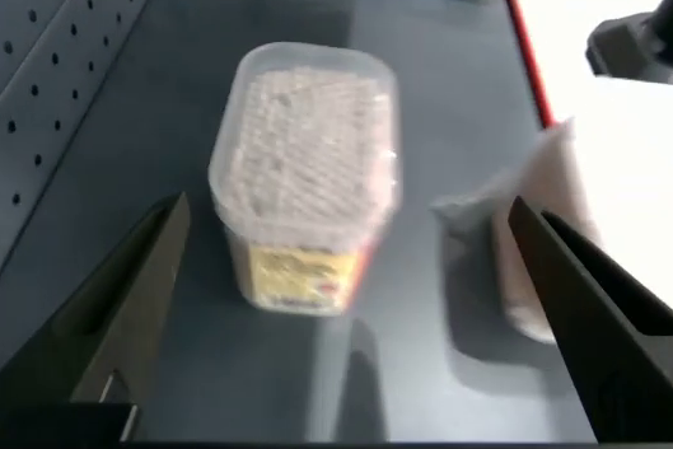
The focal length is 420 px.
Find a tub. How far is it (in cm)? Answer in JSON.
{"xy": [304, 169], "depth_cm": 13.9}
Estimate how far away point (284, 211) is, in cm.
13.1
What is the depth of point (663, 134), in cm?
16.1
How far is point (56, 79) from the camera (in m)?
0.232
